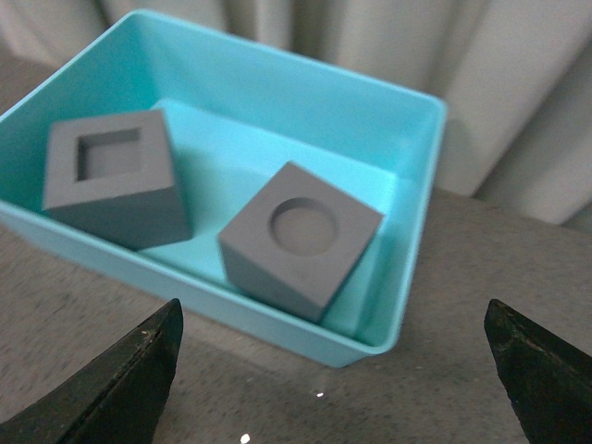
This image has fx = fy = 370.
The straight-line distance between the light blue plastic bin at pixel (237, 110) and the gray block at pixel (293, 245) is 0.215 metres.
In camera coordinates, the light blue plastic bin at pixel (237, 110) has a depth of 0.412 metres.
